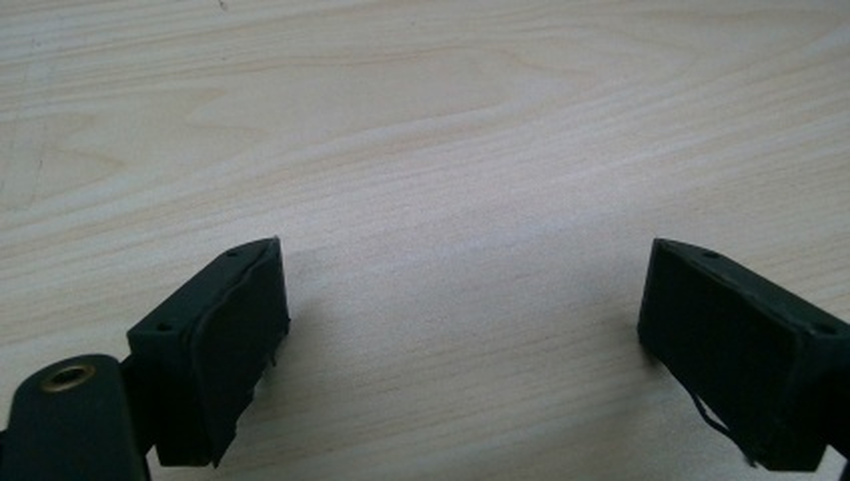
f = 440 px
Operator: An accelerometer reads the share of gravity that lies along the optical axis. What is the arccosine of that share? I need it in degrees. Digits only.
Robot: 27
